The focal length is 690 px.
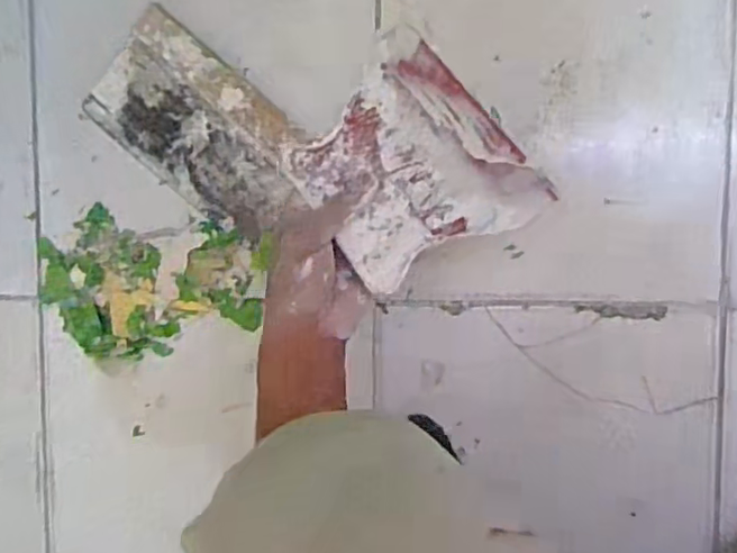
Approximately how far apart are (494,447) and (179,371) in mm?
286

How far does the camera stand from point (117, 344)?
1.984 feet

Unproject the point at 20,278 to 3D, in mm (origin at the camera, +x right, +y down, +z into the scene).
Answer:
(-310, 2, 616)

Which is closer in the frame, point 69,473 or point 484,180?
point 484,180

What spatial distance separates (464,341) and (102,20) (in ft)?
1.351

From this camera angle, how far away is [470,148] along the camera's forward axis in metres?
0.454

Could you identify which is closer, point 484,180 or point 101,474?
point 484,180

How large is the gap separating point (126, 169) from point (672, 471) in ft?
1.778

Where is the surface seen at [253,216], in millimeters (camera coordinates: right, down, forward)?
(-99, -52, 598)

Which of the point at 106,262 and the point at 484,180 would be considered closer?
the point at 484,180

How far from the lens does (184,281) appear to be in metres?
0.593

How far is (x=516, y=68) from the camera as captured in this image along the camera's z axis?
584mm

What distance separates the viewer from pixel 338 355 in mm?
481

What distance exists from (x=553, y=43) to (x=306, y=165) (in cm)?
24.8

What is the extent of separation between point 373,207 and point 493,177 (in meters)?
0.083

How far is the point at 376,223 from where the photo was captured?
467mm

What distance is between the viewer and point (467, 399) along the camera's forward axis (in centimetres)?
60.3

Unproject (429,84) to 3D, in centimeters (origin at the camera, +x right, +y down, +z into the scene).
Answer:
(4.2, -13.0, 47.1)

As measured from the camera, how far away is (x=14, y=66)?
0.592 meters

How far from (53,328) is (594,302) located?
1.556ft

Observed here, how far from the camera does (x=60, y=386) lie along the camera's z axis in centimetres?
61.3
